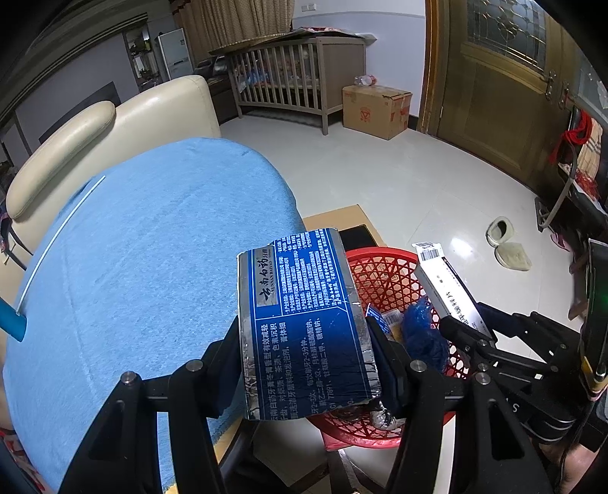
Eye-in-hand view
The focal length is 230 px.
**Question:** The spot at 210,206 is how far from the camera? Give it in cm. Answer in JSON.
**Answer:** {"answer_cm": 30.4}

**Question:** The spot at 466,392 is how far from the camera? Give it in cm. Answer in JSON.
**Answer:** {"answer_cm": 5.9}

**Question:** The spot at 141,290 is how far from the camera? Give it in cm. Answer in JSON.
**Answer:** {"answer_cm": 23.1}

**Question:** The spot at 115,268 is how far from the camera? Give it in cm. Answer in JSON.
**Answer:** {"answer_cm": 25.8}

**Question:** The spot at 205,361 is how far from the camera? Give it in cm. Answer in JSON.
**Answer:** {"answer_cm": 7.7}

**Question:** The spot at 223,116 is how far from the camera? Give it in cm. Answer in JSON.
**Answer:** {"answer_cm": 214.4}

